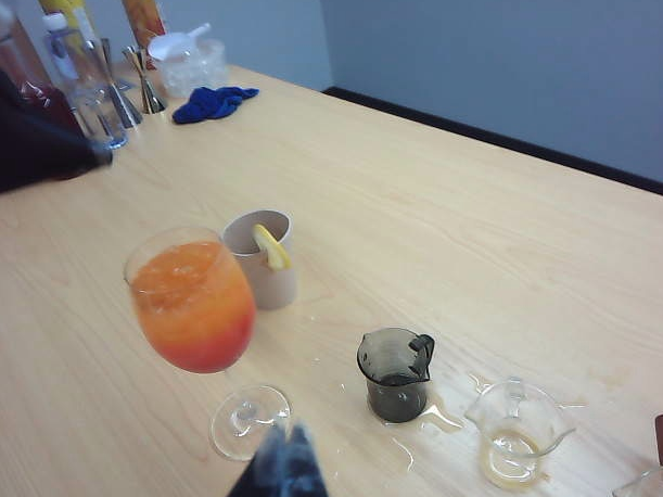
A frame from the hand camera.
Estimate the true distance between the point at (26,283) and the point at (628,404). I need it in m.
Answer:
0.698
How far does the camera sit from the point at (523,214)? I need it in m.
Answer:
0.615
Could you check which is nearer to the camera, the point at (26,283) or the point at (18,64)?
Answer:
point at (26,283)
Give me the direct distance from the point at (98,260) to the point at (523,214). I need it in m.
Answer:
0.561
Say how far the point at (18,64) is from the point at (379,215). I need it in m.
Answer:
0.610
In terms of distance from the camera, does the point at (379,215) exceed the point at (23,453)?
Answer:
yep
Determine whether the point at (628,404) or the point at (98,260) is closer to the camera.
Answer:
point at (628,404)
